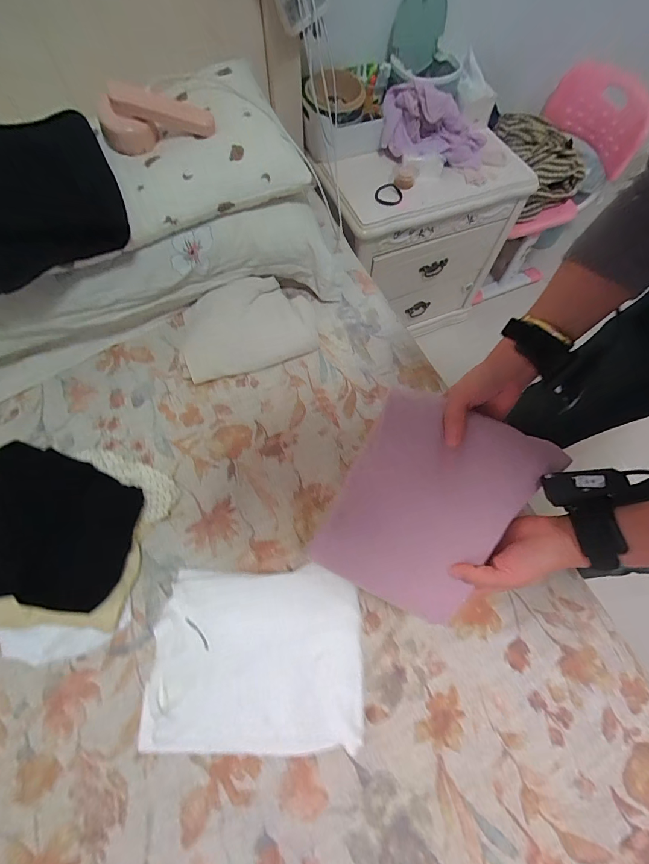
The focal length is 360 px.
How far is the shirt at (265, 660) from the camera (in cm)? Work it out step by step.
Edge pixels: (143, 692), (364, 692)
True span ≈ 28.8 cm
Span in the image = 364 − 143 = 221 px
Depth = focal length × true span ÷ span in the image = 360 × 28.8 ÷ 221 = 46.9 cm
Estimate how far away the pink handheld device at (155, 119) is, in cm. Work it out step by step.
Edge pixels: (98, 111), (214, 134)
True span ≈ 17.6 cm
Span in the image = √((214 − 98)² + (134 − 111)²) = 118 px
Depth = focal length × true span ÷ span in the image = 360 × 17.6 ÷ 118 = 53.7 cm
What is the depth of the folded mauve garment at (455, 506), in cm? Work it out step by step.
Edge pixels: (486, 417), (386, 603)
True span ≈ 24.2 cm
Span in the image = √((486 − 386)² + (603 − 417)²) = 211 px
Depth = focal length × true span ÷ span in the image = 360 × 24.2 ÷ 211 = 41.3 cm
